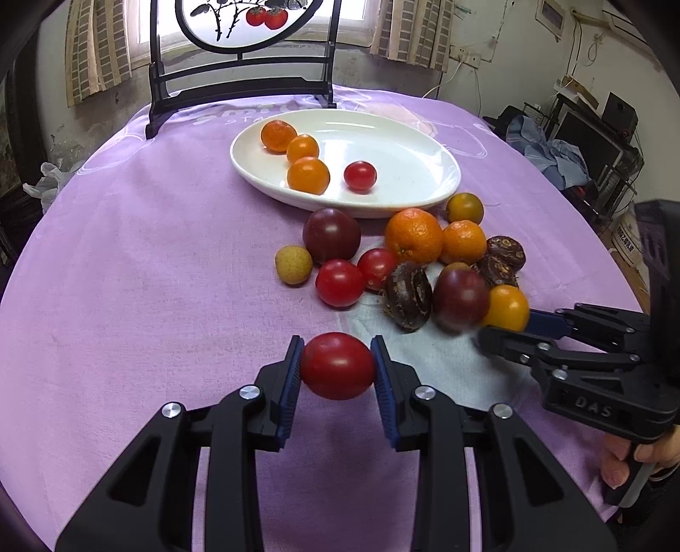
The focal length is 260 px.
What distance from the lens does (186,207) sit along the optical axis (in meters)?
0.212

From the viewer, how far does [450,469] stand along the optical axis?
45 mm

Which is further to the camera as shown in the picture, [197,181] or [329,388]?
[197,181]

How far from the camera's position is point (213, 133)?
0.308 meters

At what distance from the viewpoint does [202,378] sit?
129 mm

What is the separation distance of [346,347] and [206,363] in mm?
89

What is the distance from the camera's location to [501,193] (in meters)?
0.306

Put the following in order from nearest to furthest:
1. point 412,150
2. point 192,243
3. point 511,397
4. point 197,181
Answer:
point 511,397, point 192,243, point 197,181, point 412,150

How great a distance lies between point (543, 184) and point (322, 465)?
1.885ft

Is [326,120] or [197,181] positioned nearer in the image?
[197,181]

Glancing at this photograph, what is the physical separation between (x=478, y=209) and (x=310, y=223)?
0.167m

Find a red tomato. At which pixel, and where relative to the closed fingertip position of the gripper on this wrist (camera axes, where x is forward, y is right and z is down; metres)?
(338,365), offset (-0.032, 0.001, -0.001)

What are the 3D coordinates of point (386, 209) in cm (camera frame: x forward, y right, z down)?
(18.7, 3.7, -5.2)

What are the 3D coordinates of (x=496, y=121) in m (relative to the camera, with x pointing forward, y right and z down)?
(0.948, 0.802, -0.793)

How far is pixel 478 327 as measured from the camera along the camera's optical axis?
6.33 inches

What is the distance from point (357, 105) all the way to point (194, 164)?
0.350 metres

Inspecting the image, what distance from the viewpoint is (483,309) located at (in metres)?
0.139

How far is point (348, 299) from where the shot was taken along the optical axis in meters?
0.160
